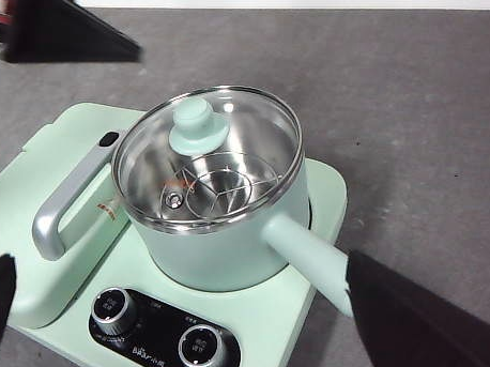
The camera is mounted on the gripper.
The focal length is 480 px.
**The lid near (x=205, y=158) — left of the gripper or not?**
Nope.

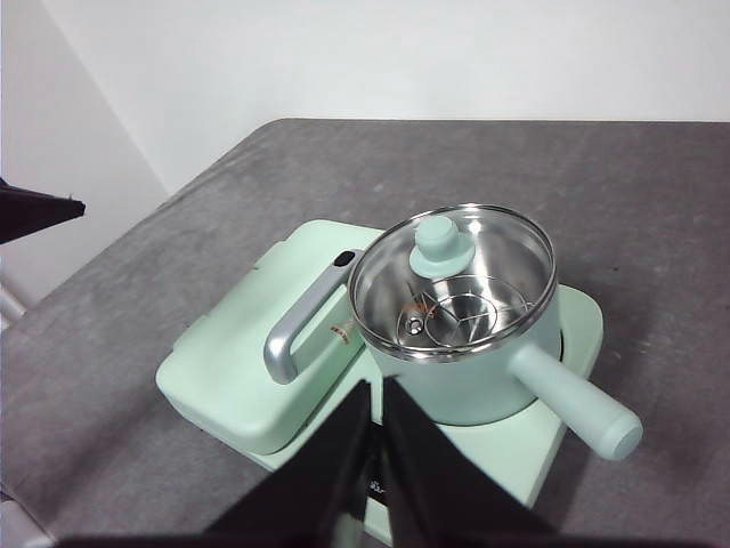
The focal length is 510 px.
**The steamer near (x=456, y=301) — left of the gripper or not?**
Nope.

